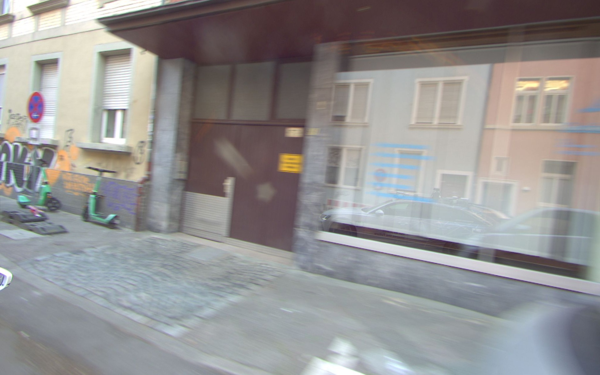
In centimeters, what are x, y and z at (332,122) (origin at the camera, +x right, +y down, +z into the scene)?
(46, -107, 463)

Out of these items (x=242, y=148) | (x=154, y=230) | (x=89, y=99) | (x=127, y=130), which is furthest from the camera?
(x=89, y=99)

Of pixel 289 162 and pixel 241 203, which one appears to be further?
pixel 241 203

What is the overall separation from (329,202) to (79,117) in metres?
6.69

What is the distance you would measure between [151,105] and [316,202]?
4.19m

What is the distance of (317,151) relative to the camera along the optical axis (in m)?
4.68

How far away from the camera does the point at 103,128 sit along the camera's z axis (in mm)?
7548

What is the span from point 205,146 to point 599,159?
19.7 ft

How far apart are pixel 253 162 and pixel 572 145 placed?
14.7 feet

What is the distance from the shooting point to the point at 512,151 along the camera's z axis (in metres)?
4.05

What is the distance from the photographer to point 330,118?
4596mm

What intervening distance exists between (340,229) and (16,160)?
9.70 metres

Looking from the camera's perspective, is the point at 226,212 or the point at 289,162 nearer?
the point at 289,162

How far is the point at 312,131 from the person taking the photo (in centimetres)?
469

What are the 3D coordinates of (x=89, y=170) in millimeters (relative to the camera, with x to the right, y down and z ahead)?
(-4981, -586, 7253)

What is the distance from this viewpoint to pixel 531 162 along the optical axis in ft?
13.1

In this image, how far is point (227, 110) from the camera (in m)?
5.93

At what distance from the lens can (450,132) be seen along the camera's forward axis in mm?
4369

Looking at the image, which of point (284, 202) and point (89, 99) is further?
point (89, 99)

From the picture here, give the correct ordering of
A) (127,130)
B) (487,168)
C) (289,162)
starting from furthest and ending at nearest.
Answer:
(127,130), (289,162), (487,168)

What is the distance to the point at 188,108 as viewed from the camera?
6.27 m

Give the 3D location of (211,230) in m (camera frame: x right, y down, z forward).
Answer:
(-1.78, 0.66, 6.09)

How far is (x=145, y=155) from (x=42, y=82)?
5100 millimetres
